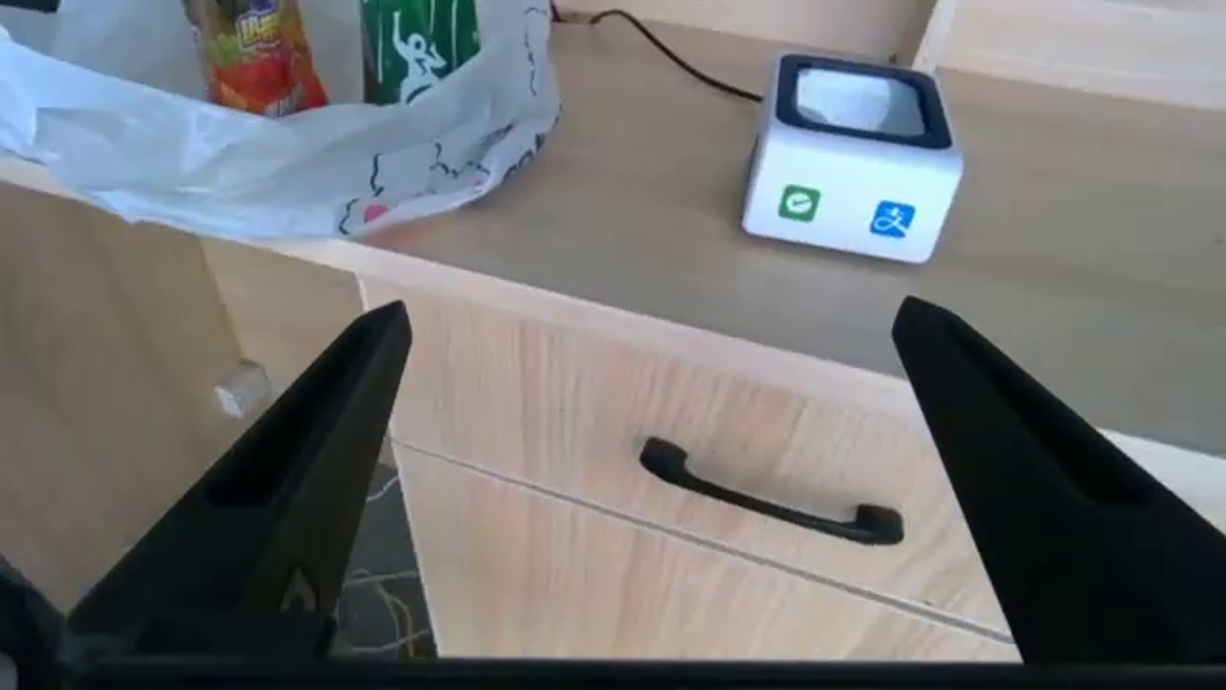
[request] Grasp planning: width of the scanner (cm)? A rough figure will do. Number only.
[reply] 10
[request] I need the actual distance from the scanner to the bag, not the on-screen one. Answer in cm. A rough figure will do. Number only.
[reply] 25
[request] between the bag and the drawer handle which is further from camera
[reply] drawer handle
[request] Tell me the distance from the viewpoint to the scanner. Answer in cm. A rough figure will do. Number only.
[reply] 30
